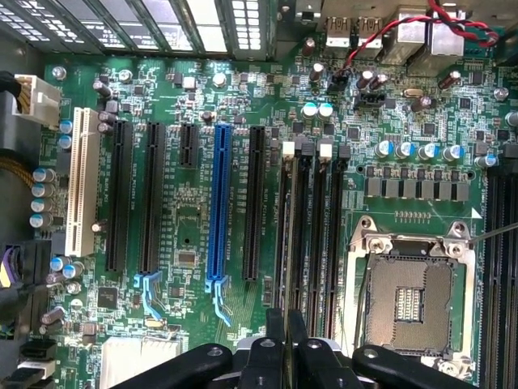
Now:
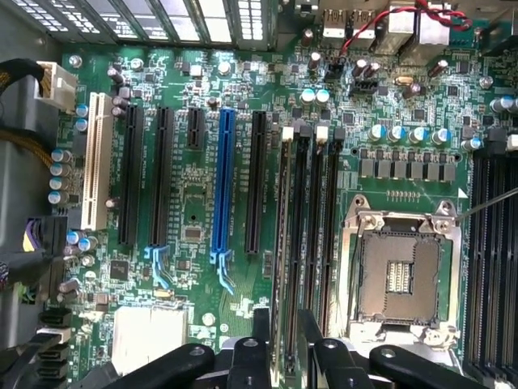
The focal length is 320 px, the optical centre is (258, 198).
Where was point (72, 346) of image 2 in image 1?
[57, 380]
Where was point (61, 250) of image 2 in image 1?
[44, 278]
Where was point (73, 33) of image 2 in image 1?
[55, 43]
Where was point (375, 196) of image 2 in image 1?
[383, 217]
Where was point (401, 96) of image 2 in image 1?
[409, 109]
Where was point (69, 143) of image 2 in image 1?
[52, 161]
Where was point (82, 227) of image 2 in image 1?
[67, 253]
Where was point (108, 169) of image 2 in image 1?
[95, 189]
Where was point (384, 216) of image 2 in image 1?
[393, 239]
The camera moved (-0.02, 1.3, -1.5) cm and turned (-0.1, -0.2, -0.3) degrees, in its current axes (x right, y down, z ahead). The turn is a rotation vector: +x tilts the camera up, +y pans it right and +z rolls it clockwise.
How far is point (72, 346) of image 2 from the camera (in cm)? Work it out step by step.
In image 1: (57, 380)
Lens distortion: small
Without the rotation = (57, 380) rotated by (0.1, 0.2, 0.3) degrees = (58, 378)
Shift in y = 378 − 346 = 32 px
Pixels from centre = 378 − 198 = 180 px
Depth = (focal length × move down − pixels from centre × move ahead) ÷ shift = (320 × 1.3 − 180 × (-1.5)) ÷ 32 = (416 − (-270)) ÷ 32 = 686 ÷ 32 = 21.4 cm
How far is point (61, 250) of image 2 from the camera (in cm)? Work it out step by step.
In image 1: (44, 278)
Lens distortion: small
Without the rotation = (44, 278) rotated by (0.1, 0.2, 0.3) degrees = (45, 276)
Shift in y = 276 − 250 = 26 px
Pixels from centre = 276 − 198 = 78 px
Depth = (focal length × move down − pixels from centre × move ahead) ÷ shift = (320 × 1.3 − 78 × (-1.5)) ÷ 26 = (416 − (-117)) ÷ 26 = 533 ÷ 26 = 20.5 cm
